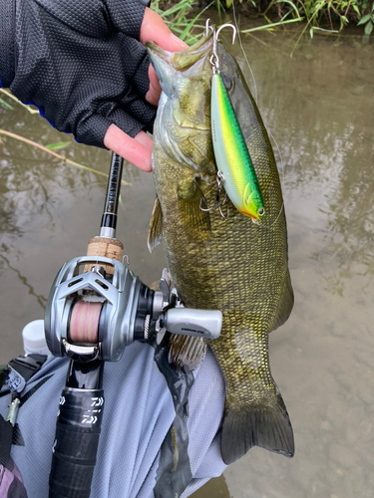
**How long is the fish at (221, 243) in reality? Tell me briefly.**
It comes to about 29.5 centimetres.

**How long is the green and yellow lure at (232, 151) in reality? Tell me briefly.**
It comes to about 10.4 centimetres.

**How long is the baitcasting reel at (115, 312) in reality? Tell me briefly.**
It comes to about 10.2 centimetres.

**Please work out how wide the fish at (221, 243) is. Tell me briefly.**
About 9.9 centimetres.

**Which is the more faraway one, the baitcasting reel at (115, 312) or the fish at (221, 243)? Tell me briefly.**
It's the fish.

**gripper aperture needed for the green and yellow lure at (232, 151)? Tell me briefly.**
Probably around 2.0 centimetres.

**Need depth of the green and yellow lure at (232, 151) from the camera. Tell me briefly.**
Roughly 29.8 centimetres.

